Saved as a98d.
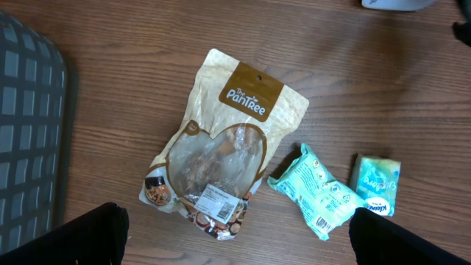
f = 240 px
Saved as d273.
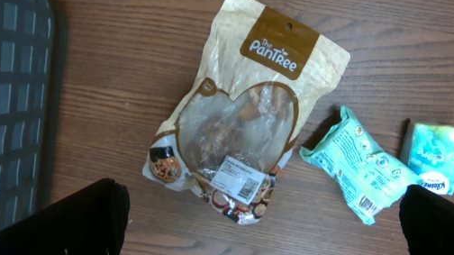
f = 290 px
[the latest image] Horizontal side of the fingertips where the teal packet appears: right
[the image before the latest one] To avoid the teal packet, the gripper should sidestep left.
